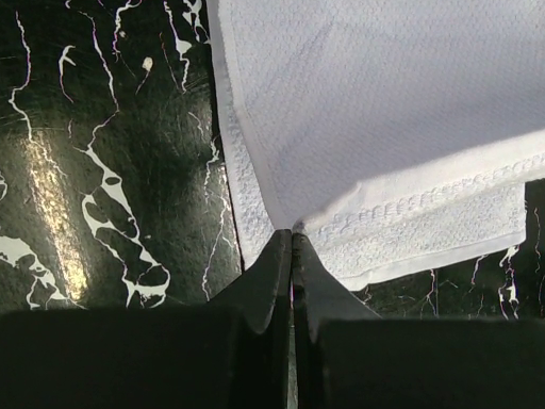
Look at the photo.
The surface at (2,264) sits 22.6 centimeters from the camera.
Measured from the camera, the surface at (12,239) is 22.4 centimeters away.
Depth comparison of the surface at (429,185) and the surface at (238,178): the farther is the surface at (238,178).
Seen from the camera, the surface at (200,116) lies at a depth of 23.6 centimeters.
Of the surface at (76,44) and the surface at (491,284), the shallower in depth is the surface at (76,44).
